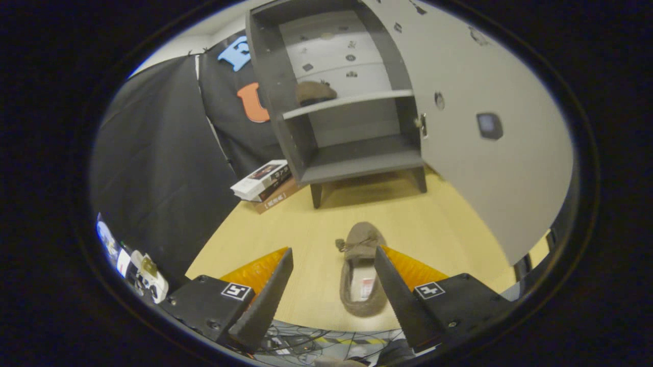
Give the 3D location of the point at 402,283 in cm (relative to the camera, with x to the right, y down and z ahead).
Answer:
(4.4, 6.7, 8.2)

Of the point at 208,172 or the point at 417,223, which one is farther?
the point at 208,172

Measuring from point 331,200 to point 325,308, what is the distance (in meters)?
0.41

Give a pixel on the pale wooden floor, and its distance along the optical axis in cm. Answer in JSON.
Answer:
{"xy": [316, 229], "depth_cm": 46.4}

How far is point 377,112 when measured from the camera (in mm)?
601

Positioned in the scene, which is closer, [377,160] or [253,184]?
[377,160]

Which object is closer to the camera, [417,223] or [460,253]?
[460,253]

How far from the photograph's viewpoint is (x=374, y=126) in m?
0.64

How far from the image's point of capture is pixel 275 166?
0.68 metres

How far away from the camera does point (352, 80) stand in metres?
0.48

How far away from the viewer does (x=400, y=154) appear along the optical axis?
0.47 meters

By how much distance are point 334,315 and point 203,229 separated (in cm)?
104.6

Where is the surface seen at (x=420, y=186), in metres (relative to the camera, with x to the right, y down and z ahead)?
(0.289, -0.012, 0.496)

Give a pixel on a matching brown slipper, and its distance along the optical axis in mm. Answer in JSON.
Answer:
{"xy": [315, 93], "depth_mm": 376}

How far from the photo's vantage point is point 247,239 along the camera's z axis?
48.7cm

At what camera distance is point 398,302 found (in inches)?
3.00

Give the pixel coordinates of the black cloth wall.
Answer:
(158, 168)

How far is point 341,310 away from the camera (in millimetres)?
223

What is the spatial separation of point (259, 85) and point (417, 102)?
37.4 cm

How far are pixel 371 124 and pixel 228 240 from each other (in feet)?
2.53
